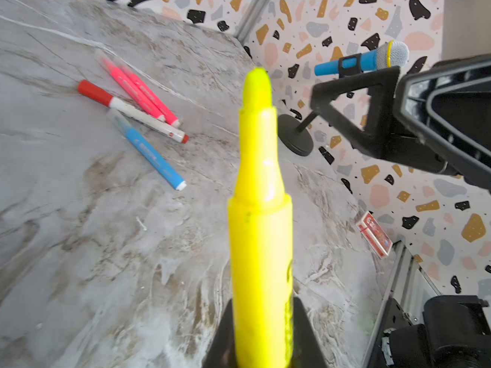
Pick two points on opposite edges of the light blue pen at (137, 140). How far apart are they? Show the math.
True span ≈ 13.5 cm
Endpoints: (109, 110), (183, 188)
Span in pixels = √((183 − 109)² + (188 − 110)²) = 108 px
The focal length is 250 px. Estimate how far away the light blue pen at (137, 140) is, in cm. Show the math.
Depth = focal length × true span ÷ span in pixels = 250 × 13.5 ÷ 108 = 31.2 cm
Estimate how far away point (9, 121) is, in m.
0.256
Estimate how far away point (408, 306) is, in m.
0.519
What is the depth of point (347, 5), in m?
0.617
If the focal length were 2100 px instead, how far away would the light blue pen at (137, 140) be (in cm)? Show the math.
Depth = focal length × true span ÷ span in pixels = 2100 × 13.5 ÷ 108 = 262.5 cm
